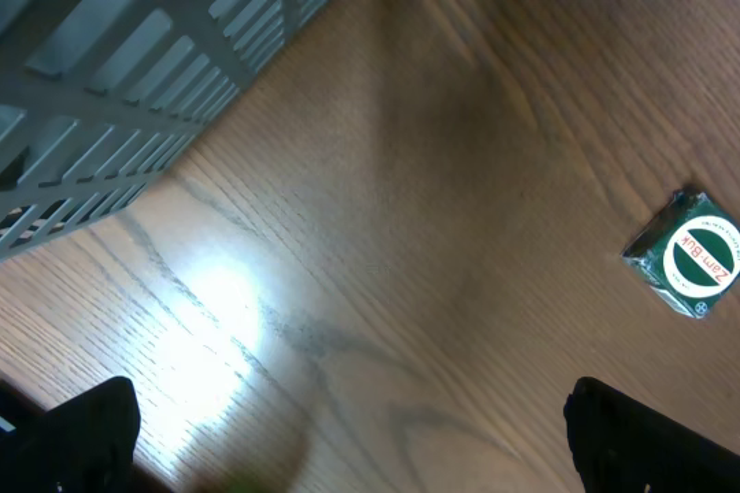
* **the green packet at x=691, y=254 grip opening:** 6.7 centimeters
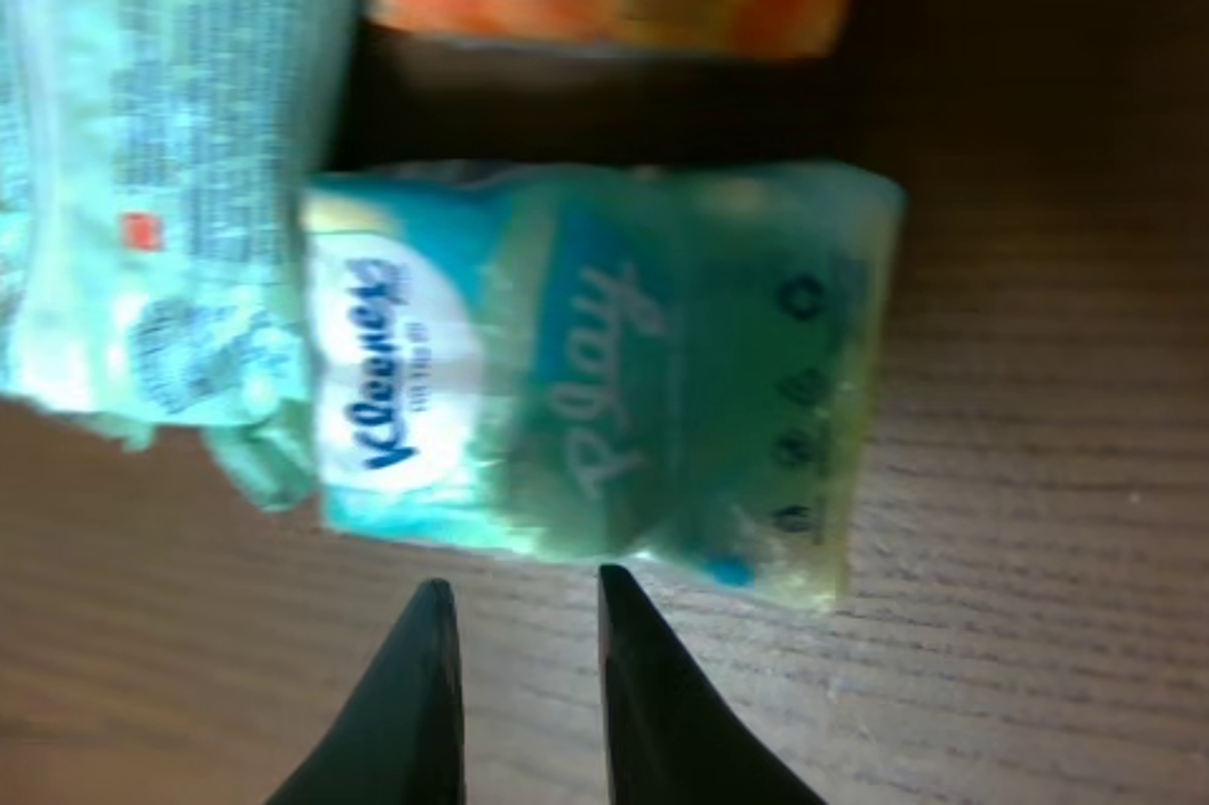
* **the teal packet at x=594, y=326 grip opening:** 7.0 centimeters
